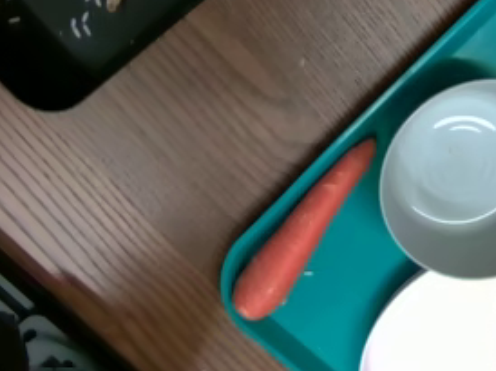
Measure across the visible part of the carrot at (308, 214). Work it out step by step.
True size: about 12.2 cm
Edges: (243, 317), (349, 151)
Size in the image = sqrt((349 - 243)^2 + (317 - 151)^2) = 197 px
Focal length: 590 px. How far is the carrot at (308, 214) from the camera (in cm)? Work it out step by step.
Depth = focal length * true size / size in the image = 590 * 12.2 / 197 = 36.5 cm
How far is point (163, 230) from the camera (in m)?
0.379
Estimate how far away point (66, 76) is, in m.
0.347
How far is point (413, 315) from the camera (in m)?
0.400
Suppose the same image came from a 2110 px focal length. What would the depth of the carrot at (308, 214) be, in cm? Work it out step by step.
Depth = focal length * true size / size in the image = 2110 * 12.2 / 197 = 130.7 cm
